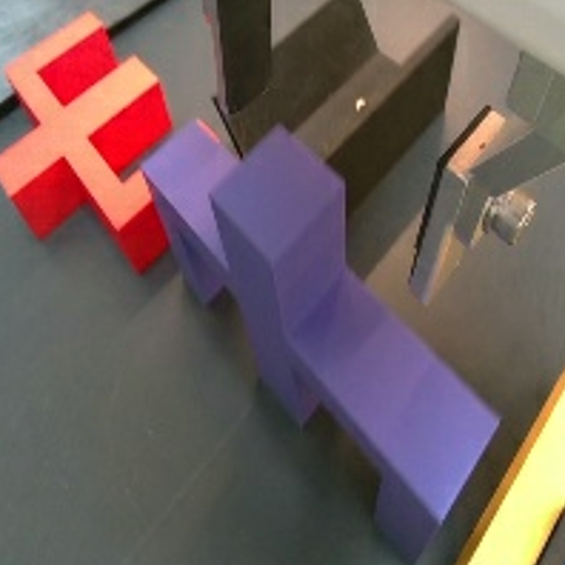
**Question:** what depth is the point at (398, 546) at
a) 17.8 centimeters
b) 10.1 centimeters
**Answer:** a)

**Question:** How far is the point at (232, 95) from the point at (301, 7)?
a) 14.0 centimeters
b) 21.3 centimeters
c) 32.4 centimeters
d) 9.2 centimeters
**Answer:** b)

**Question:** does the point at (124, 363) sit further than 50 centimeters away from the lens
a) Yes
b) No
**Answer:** b)

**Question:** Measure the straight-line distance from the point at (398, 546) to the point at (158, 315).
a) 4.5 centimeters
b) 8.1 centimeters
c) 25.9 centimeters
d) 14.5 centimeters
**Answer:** d)

